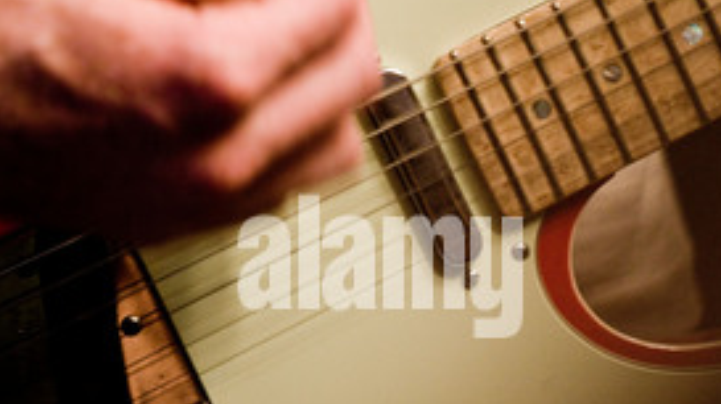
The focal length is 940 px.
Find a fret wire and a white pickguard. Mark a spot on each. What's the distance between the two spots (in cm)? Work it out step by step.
Fret wire: at (558, 104), depth ≈ 30.0 cm
White pickguard: at (415, 376), depth ≈ 30.8 cm
Offset in the image plane ≈ 9.9 cm
Depth offset = 30.8 − 30.0 = 0.8 cm
Distance = √(offset in the image plane² + depth offset²) = √(9.9² + 0.8²) = 9.9 cm
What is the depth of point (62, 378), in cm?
28.7
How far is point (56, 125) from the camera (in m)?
0.215
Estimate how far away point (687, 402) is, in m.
0.318
